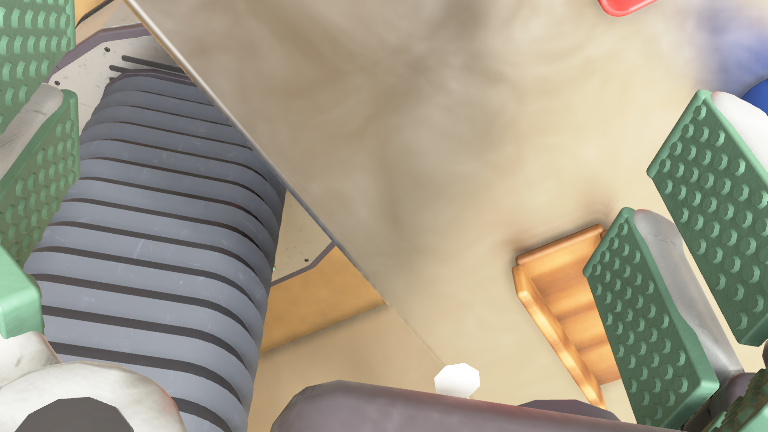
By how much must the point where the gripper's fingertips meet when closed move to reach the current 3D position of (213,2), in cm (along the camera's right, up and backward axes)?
(-8.3, 8.9, -20.3)

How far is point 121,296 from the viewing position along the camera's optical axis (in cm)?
73.4

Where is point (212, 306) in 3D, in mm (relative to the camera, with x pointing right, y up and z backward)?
(-191, -101, -763)

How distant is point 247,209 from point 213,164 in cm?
8.5

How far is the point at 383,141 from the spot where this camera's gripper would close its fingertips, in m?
0.259

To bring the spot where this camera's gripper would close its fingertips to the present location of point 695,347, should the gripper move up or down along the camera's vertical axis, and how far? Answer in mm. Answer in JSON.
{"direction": "down", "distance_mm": 40}

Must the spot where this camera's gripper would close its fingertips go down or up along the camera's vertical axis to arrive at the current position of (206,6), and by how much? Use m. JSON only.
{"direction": "up", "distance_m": 0.088}

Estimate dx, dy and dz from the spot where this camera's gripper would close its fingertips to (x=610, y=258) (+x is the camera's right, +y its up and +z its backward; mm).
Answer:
(51, -26, -14)

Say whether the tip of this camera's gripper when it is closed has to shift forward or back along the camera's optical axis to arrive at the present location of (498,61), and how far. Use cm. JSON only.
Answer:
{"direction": "forward", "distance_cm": 22.5}

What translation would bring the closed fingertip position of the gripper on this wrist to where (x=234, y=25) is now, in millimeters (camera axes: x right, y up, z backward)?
(-74, 80, -211)

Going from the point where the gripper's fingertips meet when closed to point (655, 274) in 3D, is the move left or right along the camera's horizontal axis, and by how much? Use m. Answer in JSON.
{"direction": "right", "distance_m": 0.054}

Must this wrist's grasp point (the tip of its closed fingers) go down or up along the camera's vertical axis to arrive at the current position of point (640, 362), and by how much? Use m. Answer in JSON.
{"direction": "down", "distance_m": 0.045}

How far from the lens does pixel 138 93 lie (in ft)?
3.345

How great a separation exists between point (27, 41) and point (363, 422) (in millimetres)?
96

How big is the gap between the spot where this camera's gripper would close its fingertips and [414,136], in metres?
0.258

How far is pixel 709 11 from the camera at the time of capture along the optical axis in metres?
0.343

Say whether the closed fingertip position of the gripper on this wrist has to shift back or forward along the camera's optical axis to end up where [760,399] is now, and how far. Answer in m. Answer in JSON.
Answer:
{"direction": "back", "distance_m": 0.058}

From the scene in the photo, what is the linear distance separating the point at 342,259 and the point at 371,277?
124.7 centimetres

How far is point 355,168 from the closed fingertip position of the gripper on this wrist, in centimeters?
27.1

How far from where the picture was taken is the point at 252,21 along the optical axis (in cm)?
34.5
